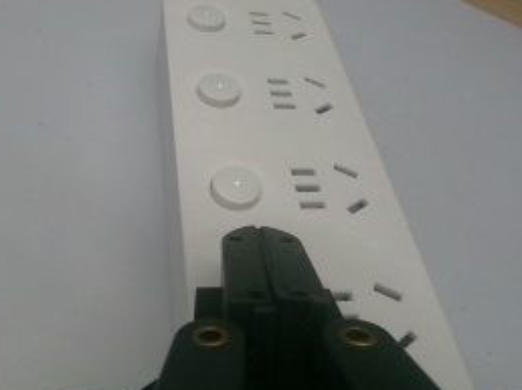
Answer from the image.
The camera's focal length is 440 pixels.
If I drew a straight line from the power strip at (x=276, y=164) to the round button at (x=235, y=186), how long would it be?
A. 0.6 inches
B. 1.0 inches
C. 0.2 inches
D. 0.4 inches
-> B
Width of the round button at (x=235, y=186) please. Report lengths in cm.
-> 1.3 centimetres.
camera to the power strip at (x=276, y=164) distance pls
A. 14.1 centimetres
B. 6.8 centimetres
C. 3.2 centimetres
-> A
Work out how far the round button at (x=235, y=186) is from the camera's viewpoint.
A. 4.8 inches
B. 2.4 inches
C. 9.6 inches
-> A
